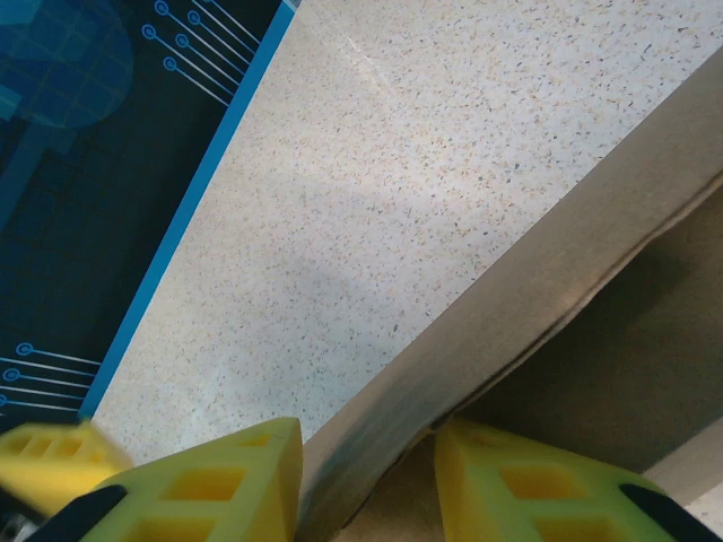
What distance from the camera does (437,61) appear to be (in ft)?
1.294

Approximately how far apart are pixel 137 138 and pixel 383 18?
366 mm

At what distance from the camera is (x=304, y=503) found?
3.55 inches

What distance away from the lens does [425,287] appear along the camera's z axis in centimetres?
31.8

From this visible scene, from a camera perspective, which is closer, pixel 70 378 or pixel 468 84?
pixel 468 84

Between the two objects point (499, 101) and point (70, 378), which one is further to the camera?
point (70, 378)

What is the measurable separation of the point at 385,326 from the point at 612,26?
0.848 feet

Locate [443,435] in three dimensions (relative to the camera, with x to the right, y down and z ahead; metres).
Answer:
(0.015, 0.031, 0.085)

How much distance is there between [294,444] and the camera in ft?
0.275

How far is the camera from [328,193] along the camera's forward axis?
1.401 feet

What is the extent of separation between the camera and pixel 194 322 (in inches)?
19.60

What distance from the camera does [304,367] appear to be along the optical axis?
14.37 inches

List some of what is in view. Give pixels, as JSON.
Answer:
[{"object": "cardboard wall", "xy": [542, 282]}]

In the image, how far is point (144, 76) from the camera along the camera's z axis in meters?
0.588

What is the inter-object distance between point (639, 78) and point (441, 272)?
0.567 ft

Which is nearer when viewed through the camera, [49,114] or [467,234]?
[467,234]

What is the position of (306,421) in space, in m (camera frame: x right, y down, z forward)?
(-0.044, 0.114, 0.344)

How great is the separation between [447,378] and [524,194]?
0.804 ft
